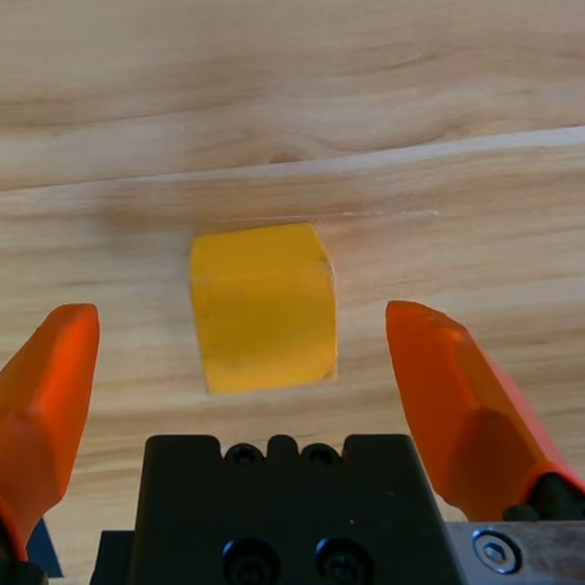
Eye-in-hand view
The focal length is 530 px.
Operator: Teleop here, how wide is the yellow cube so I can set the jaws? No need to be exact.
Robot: 39 mm
